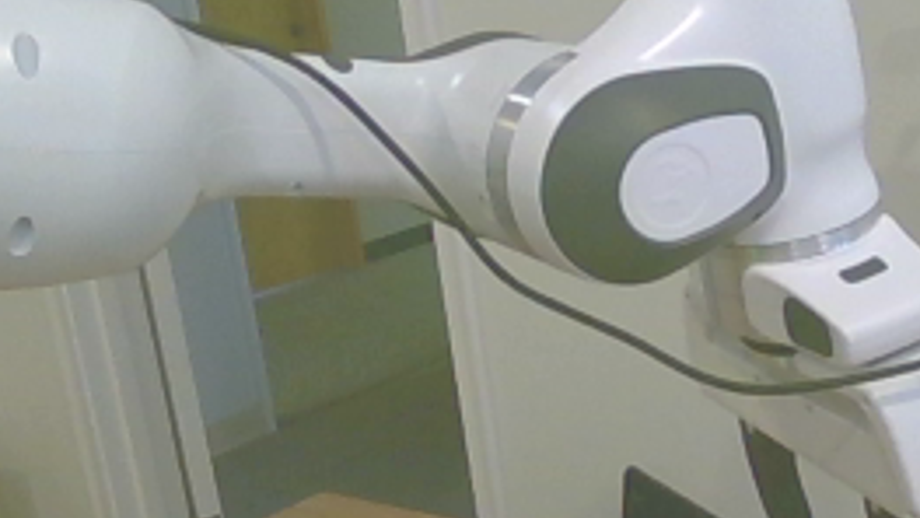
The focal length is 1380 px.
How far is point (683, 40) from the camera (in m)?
0.549
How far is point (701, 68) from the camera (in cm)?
54.4
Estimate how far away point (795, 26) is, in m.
0.563
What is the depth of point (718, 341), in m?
0.715
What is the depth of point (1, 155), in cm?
41.3
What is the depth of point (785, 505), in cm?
73.9
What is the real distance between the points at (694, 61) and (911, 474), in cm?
19.5
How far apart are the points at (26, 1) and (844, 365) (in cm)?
34.3
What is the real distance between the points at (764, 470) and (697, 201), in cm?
23.7
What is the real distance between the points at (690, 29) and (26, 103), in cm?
25.9
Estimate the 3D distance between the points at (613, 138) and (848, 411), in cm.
18.0
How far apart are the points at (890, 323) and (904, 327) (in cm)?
0.6
